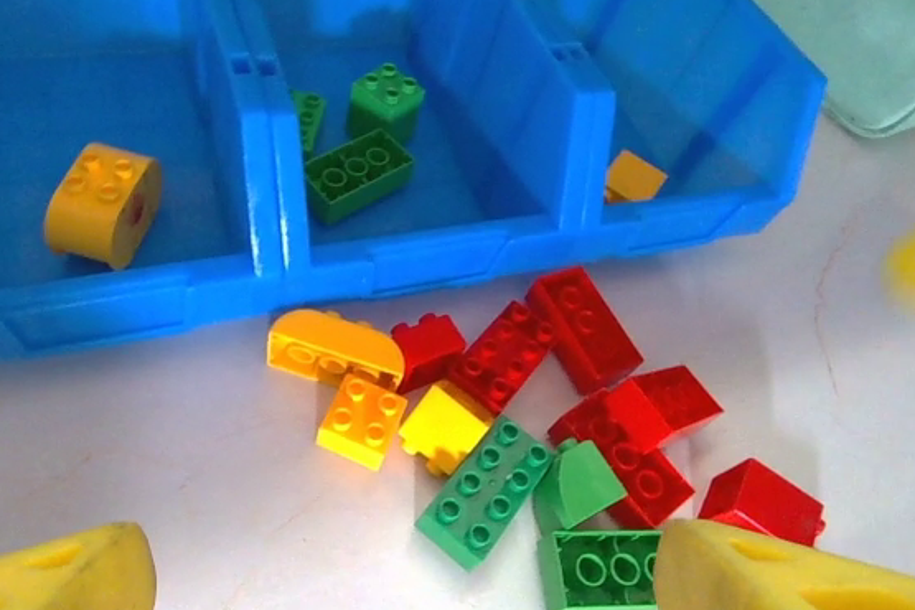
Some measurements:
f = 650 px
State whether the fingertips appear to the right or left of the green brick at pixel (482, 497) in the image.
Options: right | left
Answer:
left
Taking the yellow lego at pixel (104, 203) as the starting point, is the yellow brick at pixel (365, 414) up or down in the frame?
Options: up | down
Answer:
down
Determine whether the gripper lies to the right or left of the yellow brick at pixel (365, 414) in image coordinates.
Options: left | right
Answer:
right
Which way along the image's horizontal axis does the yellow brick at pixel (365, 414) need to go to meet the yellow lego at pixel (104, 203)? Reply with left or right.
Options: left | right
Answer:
left
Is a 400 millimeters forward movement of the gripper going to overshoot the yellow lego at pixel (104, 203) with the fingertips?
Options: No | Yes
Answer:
Yes
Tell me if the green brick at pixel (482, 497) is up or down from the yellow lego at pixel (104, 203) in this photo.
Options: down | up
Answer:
down
